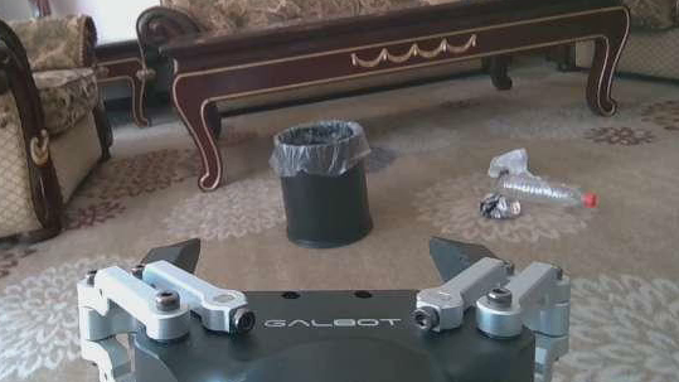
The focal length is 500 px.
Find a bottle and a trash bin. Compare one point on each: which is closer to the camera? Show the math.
Bottle: pixel (522, 187), depth ≈ 128.7 cm
Trash bin: pixel (318, 158), depth ≈ 113.9 cm
Compare the depths: 113.9 < 128.7
Closer: trash bin
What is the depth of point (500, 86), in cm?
256.6
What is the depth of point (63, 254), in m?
1.37
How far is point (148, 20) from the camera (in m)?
2.61
